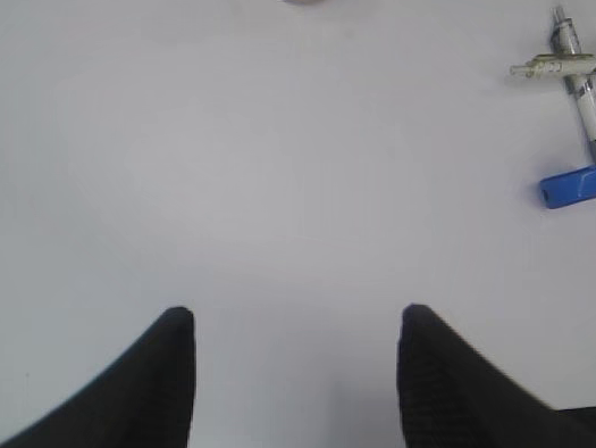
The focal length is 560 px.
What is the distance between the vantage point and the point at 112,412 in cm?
7.9

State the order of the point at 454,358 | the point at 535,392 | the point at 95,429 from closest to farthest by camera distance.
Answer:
1. the point at 95,429
2. the point at 454,358
3. the point at 535,392

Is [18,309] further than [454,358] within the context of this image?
Yes

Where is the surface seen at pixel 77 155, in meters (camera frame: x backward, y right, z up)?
(-0.375, -0.149, 0.047)

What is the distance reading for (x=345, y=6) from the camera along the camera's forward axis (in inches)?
15.07

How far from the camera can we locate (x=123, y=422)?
0.252ft

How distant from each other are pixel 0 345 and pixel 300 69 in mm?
269

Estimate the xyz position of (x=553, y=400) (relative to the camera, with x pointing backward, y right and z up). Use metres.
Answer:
(-0.367, 0.162, -0.112)

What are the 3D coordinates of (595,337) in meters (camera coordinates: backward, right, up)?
(-0.370, 0.191, -0.072)

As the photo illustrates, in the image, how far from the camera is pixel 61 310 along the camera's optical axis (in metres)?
0.369

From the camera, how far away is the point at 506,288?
0.371 meters

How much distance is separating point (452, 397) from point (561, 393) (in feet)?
1.058

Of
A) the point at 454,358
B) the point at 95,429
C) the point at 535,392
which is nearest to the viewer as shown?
the point at 95,429

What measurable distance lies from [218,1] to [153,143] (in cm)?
10.9

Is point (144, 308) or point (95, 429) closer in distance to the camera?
point (95, 429)

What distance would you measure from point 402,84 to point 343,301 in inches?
5.99

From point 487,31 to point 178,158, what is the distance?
0.228 meters

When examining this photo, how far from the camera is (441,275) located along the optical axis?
372 mm

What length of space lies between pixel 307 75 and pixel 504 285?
0.628 feet

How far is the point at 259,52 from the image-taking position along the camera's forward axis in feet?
1.248

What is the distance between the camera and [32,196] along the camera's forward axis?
374mm

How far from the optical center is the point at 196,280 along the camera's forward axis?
370 mm

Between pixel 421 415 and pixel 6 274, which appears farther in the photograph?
pixel 6 274
